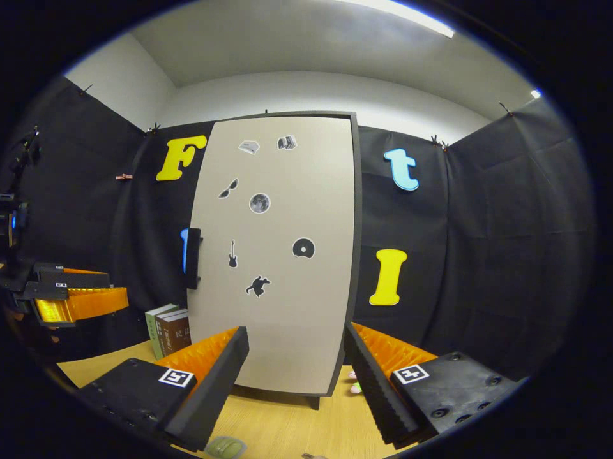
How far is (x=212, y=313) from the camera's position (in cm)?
40.4

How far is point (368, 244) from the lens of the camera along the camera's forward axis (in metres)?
0.946

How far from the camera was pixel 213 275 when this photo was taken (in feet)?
1.365

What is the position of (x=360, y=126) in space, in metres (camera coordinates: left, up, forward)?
(-0.331, 0.696, 1.056)

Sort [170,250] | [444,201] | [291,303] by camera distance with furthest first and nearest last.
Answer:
1. [444,201]
2. [170,250]
3. [291,303]

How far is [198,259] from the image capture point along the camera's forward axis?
42.3 centimetres

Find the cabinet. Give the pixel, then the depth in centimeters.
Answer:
(278,255), 40.9 centimeters

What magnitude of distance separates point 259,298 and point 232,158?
379 mm

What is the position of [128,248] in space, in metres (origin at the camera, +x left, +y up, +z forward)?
(1.032, -0.122, 0.855)

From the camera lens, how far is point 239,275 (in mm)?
411

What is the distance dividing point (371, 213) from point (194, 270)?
827 mm

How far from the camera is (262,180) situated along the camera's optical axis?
438 millimetres

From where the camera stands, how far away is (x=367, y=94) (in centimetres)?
113.4

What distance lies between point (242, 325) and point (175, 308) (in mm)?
460

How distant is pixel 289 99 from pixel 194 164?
783mm

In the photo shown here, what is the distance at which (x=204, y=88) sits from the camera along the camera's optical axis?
1.100m

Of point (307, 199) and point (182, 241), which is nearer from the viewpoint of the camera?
point (307, 199)

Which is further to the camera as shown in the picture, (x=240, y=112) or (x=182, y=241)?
(x=240, y=112)
